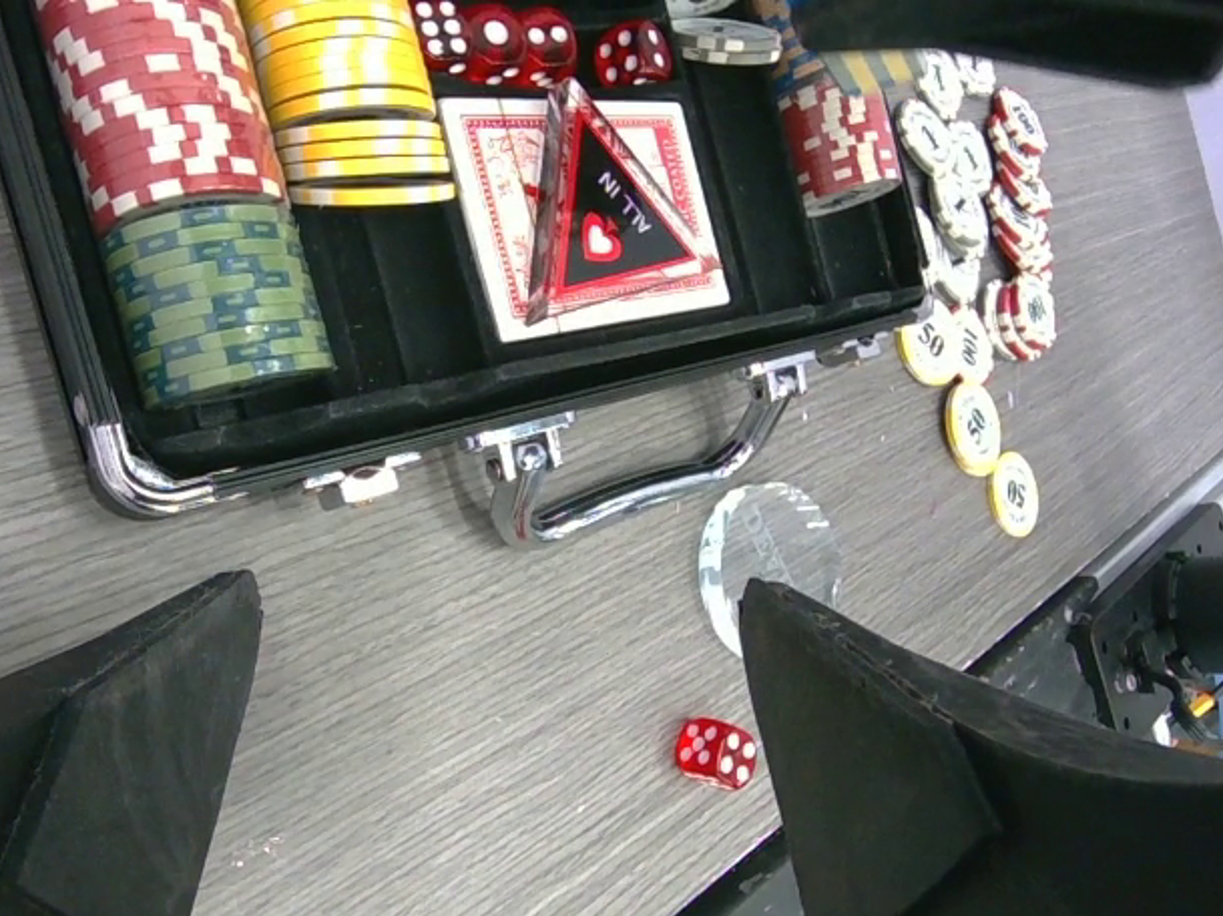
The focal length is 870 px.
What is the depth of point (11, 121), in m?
0.163
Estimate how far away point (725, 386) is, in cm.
30.7
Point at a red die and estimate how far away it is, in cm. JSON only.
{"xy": [633, 51], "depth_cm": 26.5}
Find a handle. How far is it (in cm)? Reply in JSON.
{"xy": [521, 446], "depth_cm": 21.8}
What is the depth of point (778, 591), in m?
0.128
